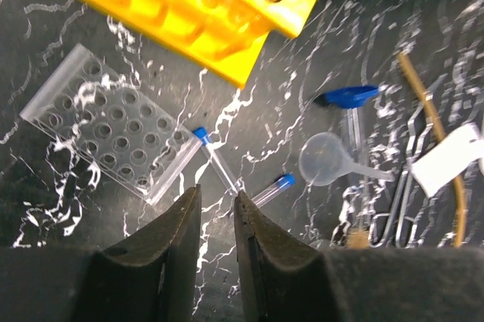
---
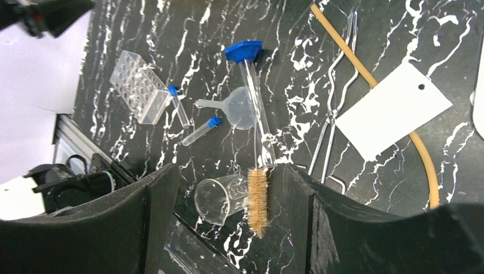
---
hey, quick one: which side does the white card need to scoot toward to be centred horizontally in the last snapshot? Left.
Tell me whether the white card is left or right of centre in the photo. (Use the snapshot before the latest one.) Right.
